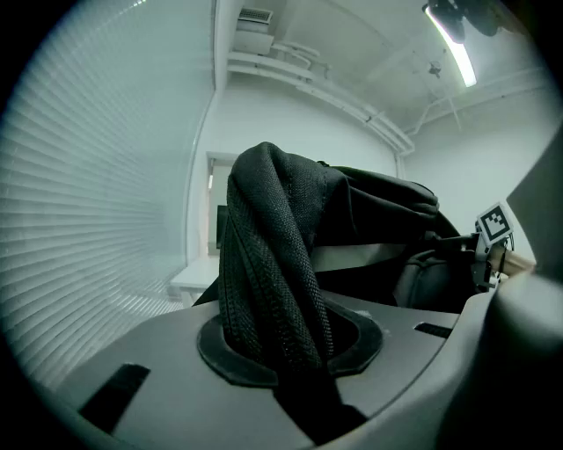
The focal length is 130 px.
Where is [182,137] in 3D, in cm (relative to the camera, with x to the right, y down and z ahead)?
(-67.8, -58.8, 67.6)

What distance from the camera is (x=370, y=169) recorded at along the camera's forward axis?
1869 millimetres

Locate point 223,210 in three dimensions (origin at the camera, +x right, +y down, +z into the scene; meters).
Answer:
(-0.485, -0.114, 1.034)

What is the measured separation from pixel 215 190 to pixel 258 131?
81.2 cm

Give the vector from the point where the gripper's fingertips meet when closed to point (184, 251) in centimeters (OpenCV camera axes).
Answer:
(-78.5, 16.4, 78.6)

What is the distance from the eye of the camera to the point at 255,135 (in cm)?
128.5

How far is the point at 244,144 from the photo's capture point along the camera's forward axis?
1252 millimetres

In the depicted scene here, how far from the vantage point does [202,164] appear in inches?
43.33

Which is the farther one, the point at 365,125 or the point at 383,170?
the point at 383,170

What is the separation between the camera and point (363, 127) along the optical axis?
1.763 m

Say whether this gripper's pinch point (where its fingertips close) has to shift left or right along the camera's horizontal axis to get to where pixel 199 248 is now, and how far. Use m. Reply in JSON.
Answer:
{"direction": "left", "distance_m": 0.832}

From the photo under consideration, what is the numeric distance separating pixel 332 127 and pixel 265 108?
991 millimetres

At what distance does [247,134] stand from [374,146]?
2.172m

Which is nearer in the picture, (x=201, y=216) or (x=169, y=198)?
(x=169, y=198)

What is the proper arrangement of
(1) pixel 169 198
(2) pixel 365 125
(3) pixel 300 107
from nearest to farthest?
(1) pixel 169 198
(3) pixel 300 107
(2) pixel 365 125

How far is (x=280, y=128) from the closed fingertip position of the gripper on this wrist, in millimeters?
1732

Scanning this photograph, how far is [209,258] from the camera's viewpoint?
1122mm

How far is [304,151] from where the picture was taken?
1473mm

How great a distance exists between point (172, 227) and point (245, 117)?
1374 mm

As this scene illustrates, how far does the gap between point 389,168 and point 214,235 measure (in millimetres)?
3138

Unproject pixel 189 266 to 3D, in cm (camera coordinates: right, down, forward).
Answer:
(-71.3, 32.5, 86.9)

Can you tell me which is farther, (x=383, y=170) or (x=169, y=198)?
(x=383, y=170)

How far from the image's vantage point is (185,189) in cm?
87.2

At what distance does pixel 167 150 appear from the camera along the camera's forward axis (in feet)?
1.821

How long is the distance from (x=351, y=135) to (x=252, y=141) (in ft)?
5.109

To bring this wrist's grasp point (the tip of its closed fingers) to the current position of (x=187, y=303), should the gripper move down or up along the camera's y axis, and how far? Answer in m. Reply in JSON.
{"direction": "down", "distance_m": 0.422}

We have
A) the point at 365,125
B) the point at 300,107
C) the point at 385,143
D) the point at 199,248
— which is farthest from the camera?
the point at 385,143
